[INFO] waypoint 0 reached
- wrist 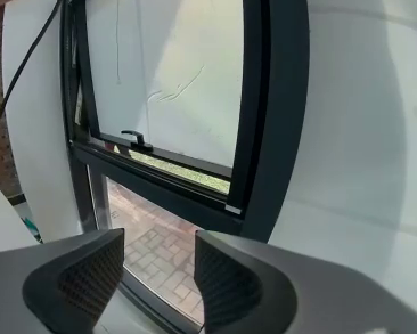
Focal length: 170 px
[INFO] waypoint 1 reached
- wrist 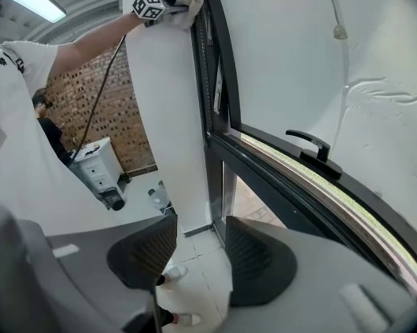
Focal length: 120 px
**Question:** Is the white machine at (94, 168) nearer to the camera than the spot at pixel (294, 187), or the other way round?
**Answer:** The spot at pixel (294, 187)

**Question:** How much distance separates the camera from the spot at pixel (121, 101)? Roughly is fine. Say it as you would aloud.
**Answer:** One hundred seventeen centimetres

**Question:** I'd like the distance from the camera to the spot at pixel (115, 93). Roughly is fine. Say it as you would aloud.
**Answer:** One hundred nine centimetres

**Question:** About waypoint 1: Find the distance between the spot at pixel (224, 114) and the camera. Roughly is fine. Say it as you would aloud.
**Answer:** Forty-eight centimetres

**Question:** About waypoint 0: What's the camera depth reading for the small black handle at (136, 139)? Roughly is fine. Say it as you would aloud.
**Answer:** Sixty centimetres

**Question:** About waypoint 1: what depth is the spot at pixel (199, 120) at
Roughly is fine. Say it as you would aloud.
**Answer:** Fifty-two centimetres

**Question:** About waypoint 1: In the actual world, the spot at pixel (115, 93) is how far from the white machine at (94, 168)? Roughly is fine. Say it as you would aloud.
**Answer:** Ninety-eight centimetres

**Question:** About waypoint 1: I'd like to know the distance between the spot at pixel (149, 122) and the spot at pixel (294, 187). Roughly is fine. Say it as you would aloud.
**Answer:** Fifty-three centimetres

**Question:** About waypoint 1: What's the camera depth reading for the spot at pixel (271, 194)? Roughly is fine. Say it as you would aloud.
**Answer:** Twenty-six centimetres

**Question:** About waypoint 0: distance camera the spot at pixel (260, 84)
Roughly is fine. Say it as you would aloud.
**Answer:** Twenty-five centimetres

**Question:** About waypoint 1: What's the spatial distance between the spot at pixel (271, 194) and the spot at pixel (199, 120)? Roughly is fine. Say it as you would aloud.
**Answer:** Forty-three centimetres

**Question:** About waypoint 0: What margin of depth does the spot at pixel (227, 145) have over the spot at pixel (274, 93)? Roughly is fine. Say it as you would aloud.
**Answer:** Twenty-three centimetres

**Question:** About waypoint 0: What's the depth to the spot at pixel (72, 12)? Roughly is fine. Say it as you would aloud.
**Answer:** Forty-one centimetres

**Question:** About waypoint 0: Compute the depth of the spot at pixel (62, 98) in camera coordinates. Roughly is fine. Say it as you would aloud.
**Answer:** Fifty-six centimetres

